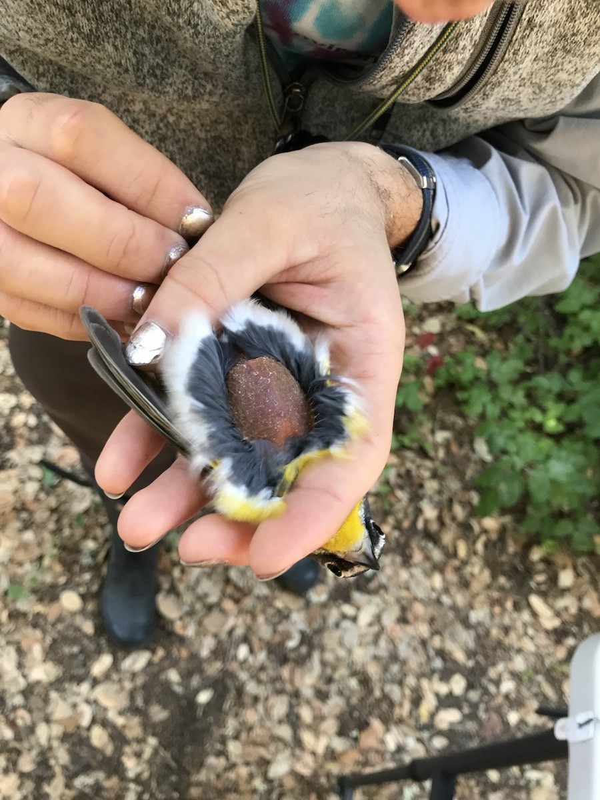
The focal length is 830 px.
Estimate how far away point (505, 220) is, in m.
0.999
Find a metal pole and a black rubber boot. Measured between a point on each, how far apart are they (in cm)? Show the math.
Metal pole: at (469, 761), depth ≈ 109.7 cm
Black rubber boot: at (129, 587), depth ≈ 135.4 cm
Gap in the image plane ≈ 53.1 cm
Depth gap = 135.4 - 109.7 = 25.7 cm
Straight-line distance = √(gap in the image plane² + depth gap²) = √(53.1² + 25.7²) = 59.0 cm
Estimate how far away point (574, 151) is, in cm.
95.0
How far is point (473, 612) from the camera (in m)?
1.529
